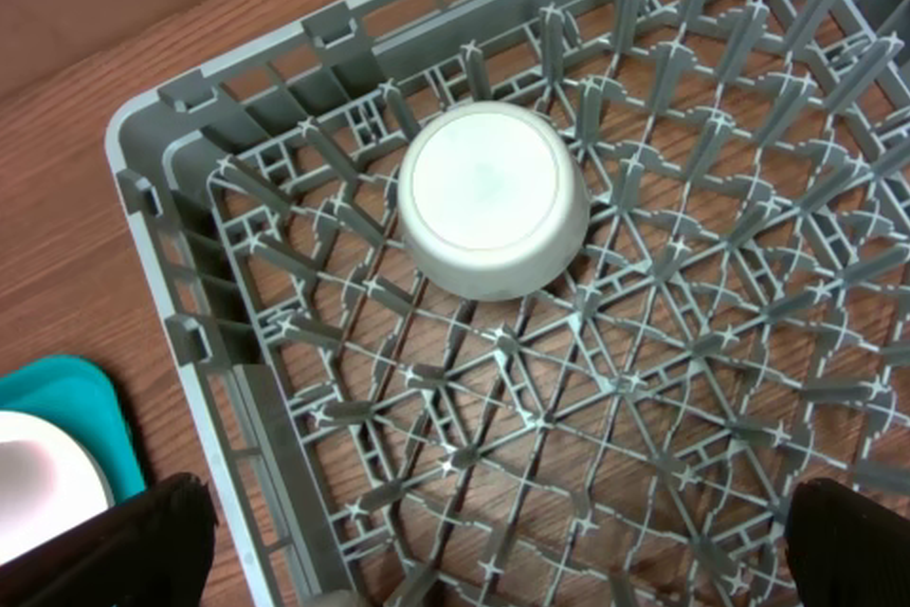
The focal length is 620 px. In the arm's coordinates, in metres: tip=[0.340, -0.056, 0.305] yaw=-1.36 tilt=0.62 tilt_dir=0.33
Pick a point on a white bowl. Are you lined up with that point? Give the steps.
White bowl: at (493, 194)
Where the gripper would land if it went straight down: (539, 428)
Offset right in the image ≈ -0.023 m
Offset up in the image ≈ 0.128 m
Image right, in the arm's axes = (cos(yaw), sin(yaw)) = (cos(-1.36), sin(-1.36)) = (0.209, -0.978)
Image up, in the arm's axes = (-sin(yaw), cos(yaw)) = (0.978, 0.209)
Move = offset right × image right + offset up × image up = -0.023 × (0.209, -0.978) + 0.128 × (0.978, 0.209) = (0.120, 0.049) m
Goal = tip + move = (0.340, -0.056) + (0.120, 0.049) = (0.460, -0.007) m
Length of the move = √(0.120² + 0.049²) = 0.130 m
Lined up (within 0.02 m)? 0.130 ≥ 0.02, so no
